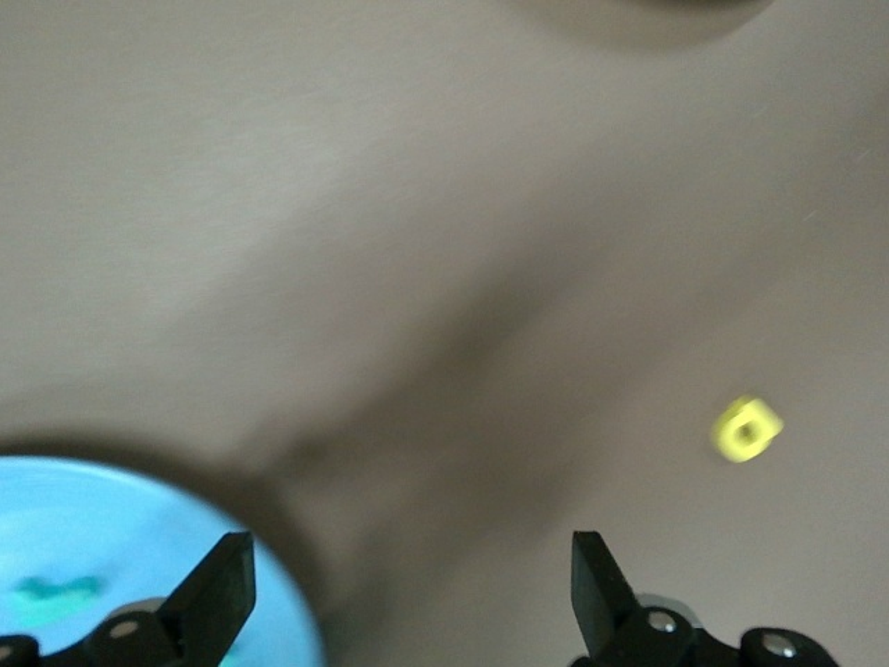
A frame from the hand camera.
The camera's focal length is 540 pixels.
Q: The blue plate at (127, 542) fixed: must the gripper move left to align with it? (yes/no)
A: Yes
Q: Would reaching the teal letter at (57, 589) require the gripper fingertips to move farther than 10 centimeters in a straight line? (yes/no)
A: Yes
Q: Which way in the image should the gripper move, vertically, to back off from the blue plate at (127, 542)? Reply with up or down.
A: Up
